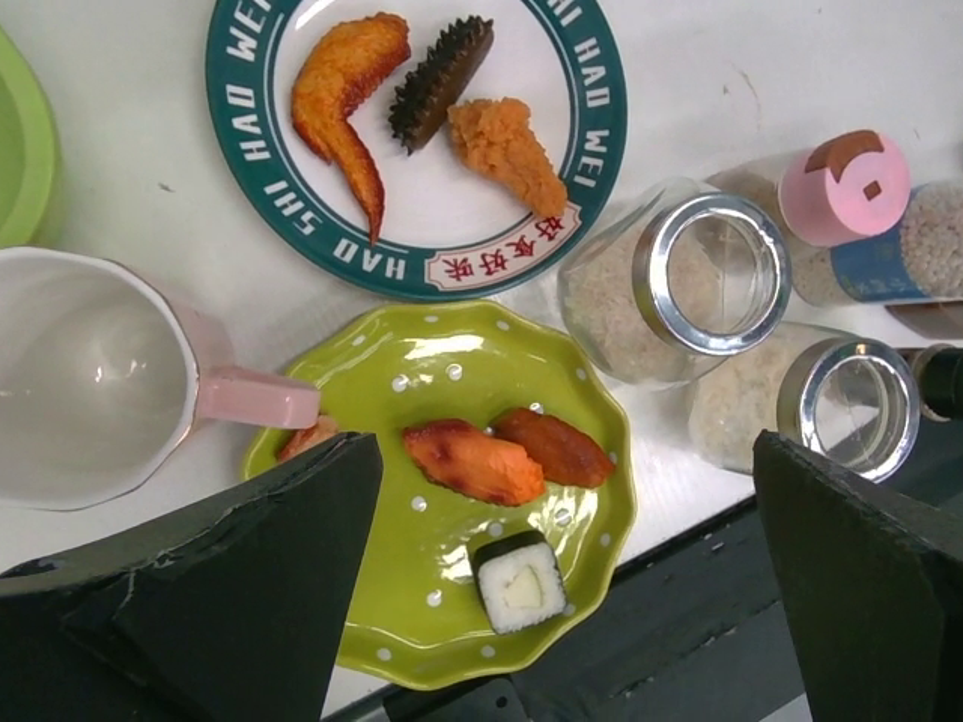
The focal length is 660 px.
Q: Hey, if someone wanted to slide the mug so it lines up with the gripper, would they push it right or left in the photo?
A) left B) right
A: B
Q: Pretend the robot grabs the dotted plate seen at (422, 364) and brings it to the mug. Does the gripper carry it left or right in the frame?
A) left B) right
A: A
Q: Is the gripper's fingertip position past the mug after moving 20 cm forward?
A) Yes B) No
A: A
